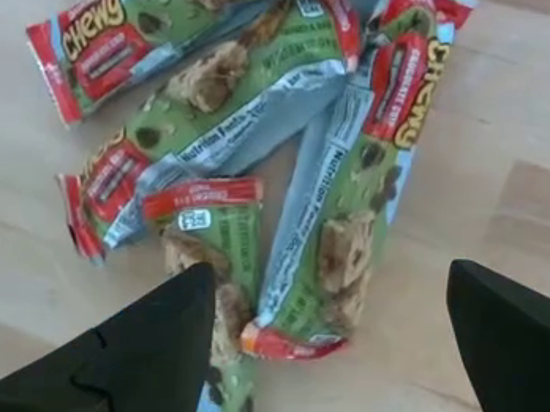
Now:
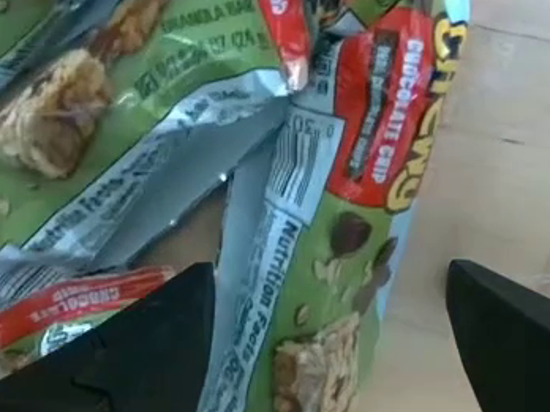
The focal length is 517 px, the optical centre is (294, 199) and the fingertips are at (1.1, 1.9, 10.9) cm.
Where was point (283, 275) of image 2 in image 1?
[331, 181]
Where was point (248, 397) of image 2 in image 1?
[302, 258]
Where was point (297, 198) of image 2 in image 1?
[344, 137]
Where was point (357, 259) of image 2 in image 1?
[375, 172]
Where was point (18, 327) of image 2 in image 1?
[164, 207]
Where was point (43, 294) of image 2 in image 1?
[183, 187]
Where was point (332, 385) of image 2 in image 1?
[353, 254]
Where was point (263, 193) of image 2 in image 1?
[324, 136]
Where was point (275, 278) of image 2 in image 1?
[326, 184]
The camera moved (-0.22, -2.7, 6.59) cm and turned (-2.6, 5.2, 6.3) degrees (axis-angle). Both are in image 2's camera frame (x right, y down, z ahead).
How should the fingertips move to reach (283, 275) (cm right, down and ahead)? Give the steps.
Same point in image 1: (331, 181)
Lens distortion: small
Without the rotation = (331, 181) rotated by (2.6, -5.2, -6.3) degrees = (281, 156)
Shift in y = 156 - 275 = -119 px
Pixels from centre = 156 - 199 = -43 px
Depth = (focal length * move down - pixels from centre * move ahead) / shift = (517 * (-2.7) - (-43) * 6.59) / (-119) = (-1395.9 - (-283.37)) / (-119) = -1112.53 / (-119) = 9.3 cm
Right of the camera = (x - centre x) * depth / focal length = (283 - 294) * 9.3 / 517 = -0.2 cm
Down from the camera = (y - centre y) * depth / focal length = (275 - 199) * 9.3 / 517 = 1.4 cm
From the fingertips = (right, down, depth) - fingertips = (-0.2, 1.4, 9.3) - (1.1, 1.9, 10.9) = (-1.3, -0.5, -1.6) cm
Between the fingers? yes
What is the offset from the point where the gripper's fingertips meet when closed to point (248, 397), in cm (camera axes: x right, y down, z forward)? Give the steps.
Same point in image 1: (302, 258)
Lens distortion: small
Without the rotation = (302, 258) rotated by (2.6, -5.2, -6.3) degrees = (260, 236)
Shift in y = 236 - 397 = -161 px
Pixels from centre = 236 - 199 = 37 px
Depth = (focal length * move down - pixels from centre * move ahead) / shift = (517 * (-2.7) - 37 * 6.59) / (-161) = (-1395.9 - 243.83) / (-161) = -1639.73 / (-161) = 10.2 cm
Right of the camera = (x - centre x) * depth / focal length = (248 - 294) * 10.2 / 517 = -0.9 cm
Down from the camera = (y - centre y) * depth / focal length = (397 - 199) * 10.2 / 517 = 3.9 cm
From the fingertips = (right, down, depth) - fingertips = (-0.9, 3.9, 10.2) - (1.1, 1.9, 10.9) = (-2.0, 2.0, -0.7) cm
Between the fingers? maybe
